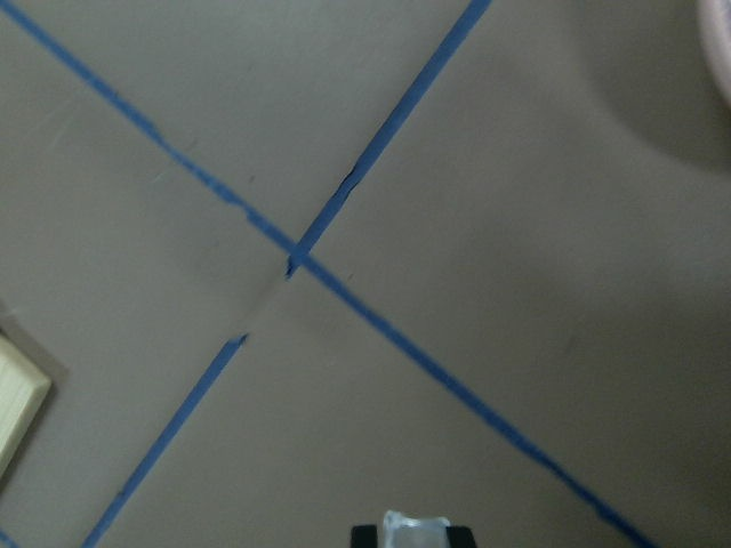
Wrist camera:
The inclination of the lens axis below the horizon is 72 deg.
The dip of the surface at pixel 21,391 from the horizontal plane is 2 deg.
